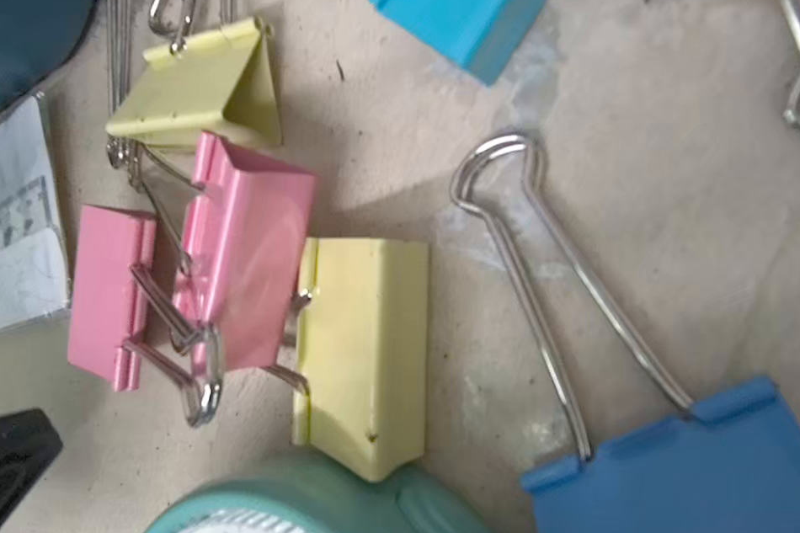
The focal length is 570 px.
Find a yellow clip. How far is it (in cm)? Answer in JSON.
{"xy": [363, 351], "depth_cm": 13.2}
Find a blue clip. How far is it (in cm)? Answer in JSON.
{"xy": [696, 516], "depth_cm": 10.0}
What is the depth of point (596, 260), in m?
0.124
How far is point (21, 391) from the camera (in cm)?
25.7
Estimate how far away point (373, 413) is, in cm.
12.8
